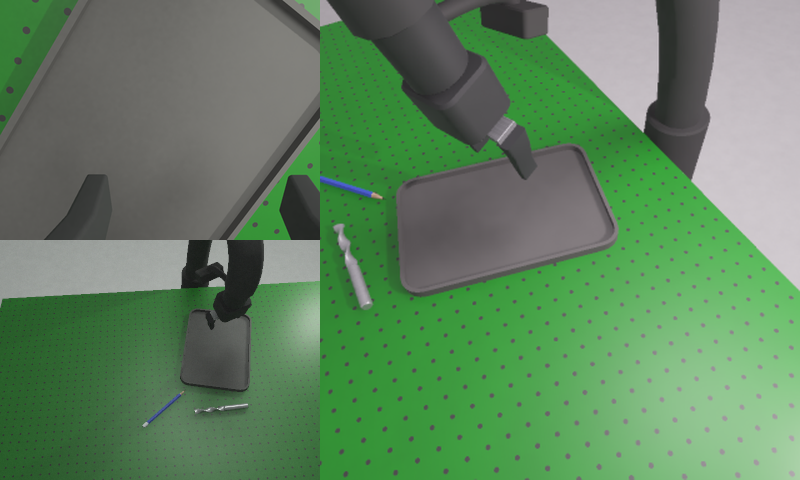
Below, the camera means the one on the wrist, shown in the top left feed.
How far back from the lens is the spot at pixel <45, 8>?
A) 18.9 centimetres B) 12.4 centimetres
A

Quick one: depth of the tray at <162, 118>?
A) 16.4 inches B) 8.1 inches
B

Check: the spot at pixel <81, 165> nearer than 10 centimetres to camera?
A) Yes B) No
B

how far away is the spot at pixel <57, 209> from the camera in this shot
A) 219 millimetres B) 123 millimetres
A

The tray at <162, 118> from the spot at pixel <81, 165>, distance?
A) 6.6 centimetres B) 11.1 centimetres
A

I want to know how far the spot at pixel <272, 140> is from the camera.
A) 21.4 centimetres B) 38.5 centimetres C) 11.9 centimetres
A

